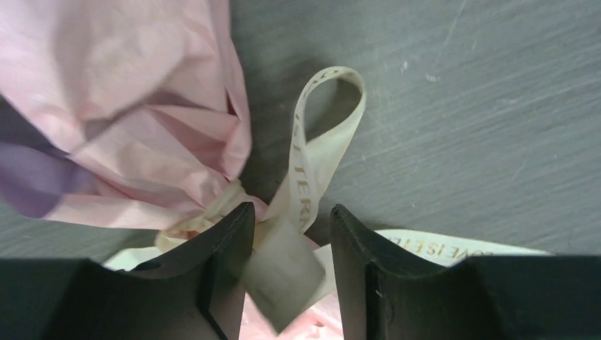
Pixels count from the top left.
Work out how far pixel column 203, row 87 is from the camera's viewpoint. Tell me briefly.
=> Close to 136 mm.
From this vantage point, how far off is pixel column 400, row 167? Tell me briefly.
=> 185 mm.
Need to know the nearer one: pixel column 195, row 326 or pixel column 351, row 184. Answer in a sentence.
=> Pixel column 195, row 326 is the nearer one.
